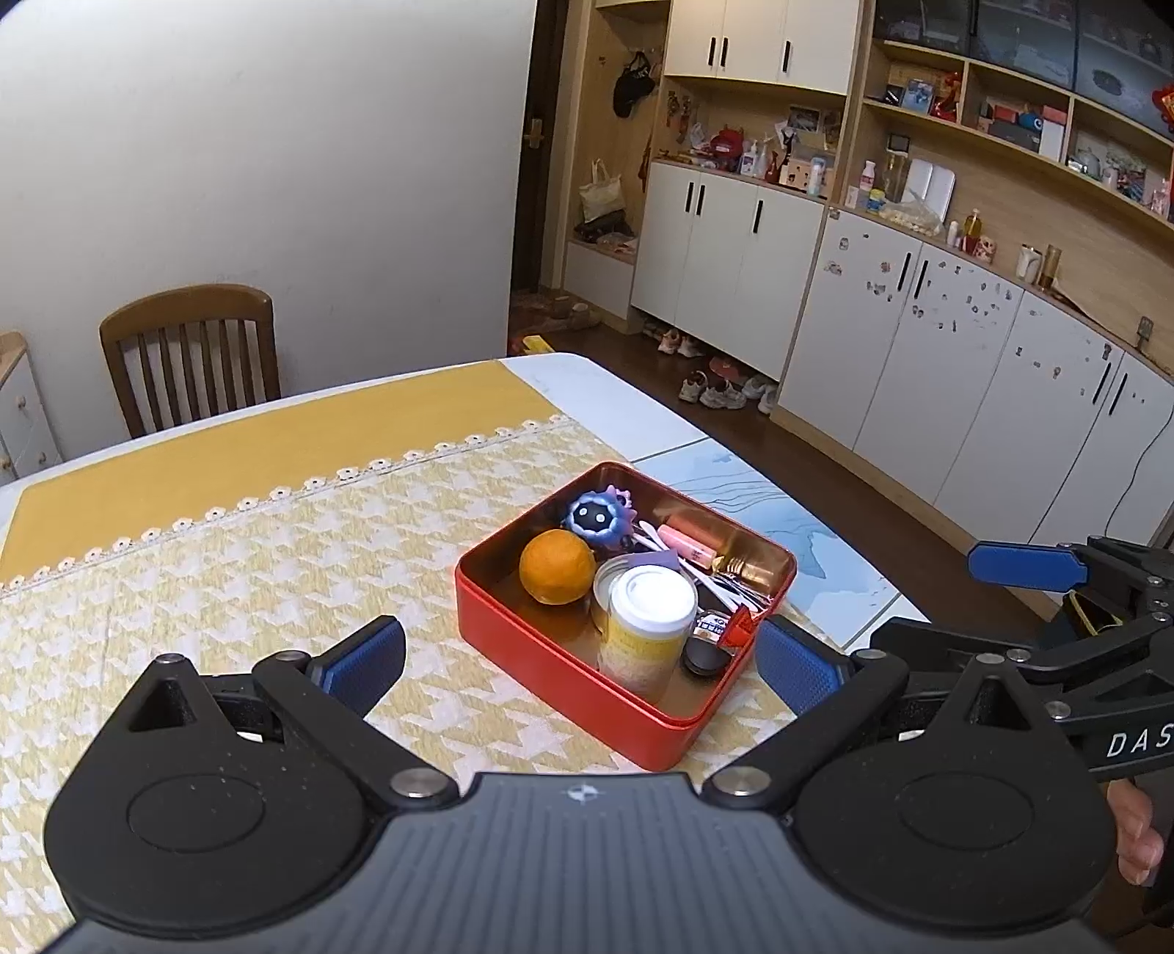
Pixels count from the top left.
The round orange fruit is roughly 5 cm across.
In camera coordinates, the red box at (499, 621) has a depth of 33 cm.
